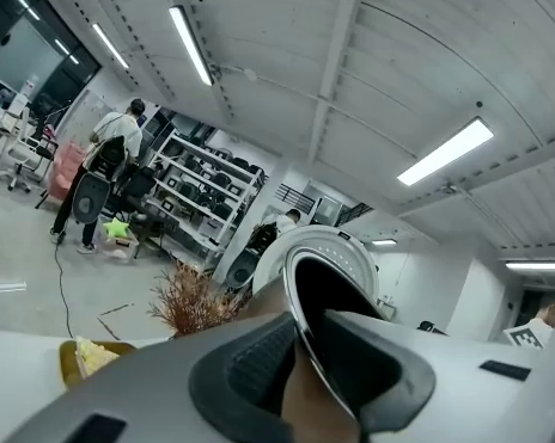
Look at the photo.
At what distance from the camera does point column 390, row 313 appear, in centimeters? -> 320.4
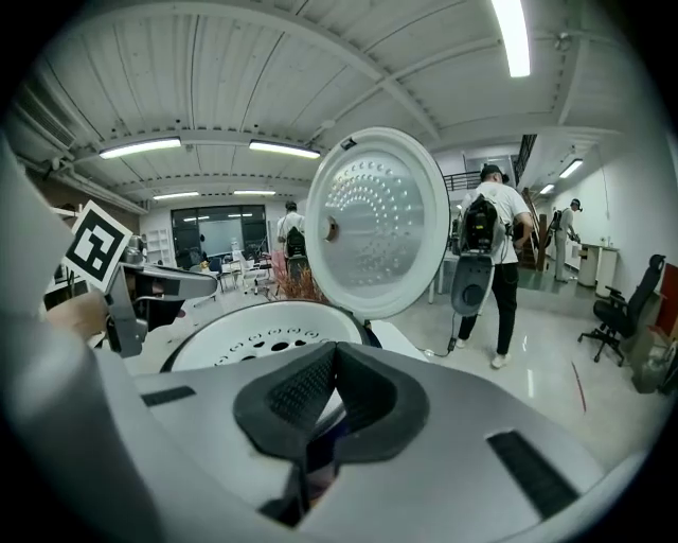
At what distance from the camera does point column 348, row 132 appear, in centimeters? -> 229.1
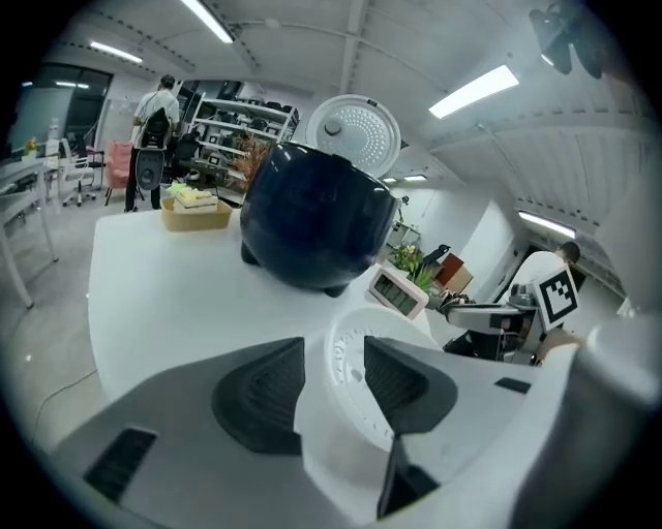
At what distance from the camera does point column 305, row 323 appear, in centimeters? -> 22.1
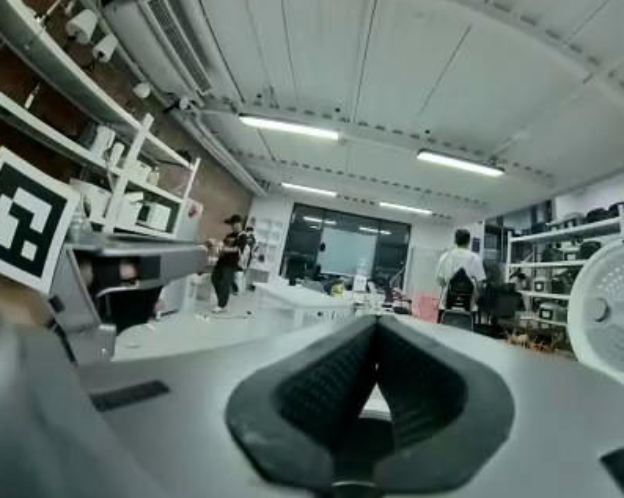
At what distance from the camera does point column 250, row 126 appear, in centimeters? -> 352.5
